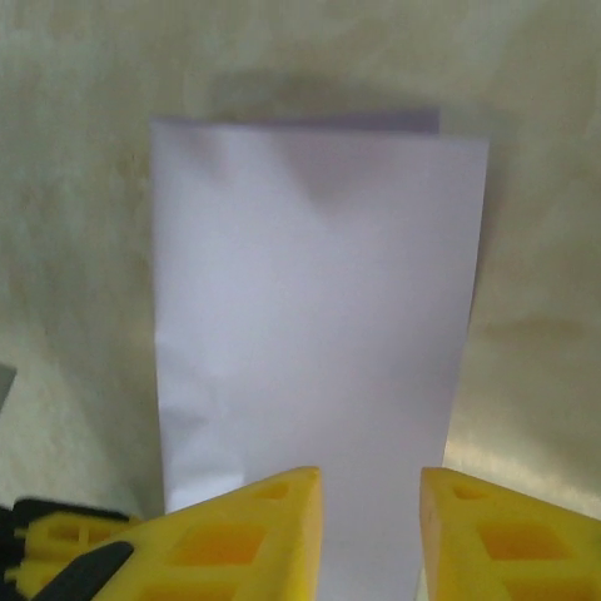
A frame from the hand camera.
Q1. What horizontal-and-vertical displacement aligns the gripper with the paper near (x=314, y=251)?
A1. Left: 0.6 inches, up: 1.1 inches

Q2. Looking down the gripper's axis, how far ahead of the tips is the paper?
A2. Roughly 2.3 inches

